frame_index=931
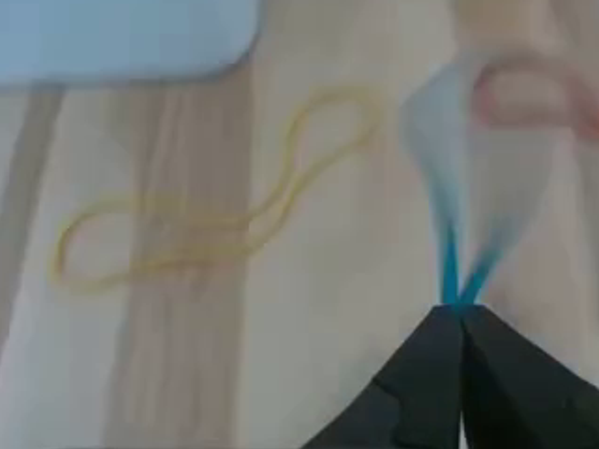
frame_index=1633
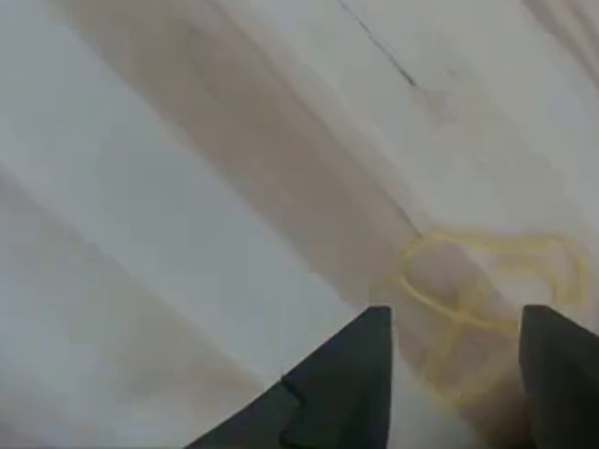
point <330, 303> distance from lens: 0.223 m
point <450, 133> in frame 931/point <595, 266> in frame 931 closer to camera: point <595, 266> in frame 931
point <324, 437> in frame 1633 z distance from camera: 0.062 m
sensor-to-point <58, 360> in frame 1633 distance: 0.224 m
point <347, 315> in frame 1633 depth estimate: 0.225 m
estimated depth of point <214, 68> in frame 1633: 0.196 m
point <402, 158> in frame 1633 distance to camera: 0.207 m
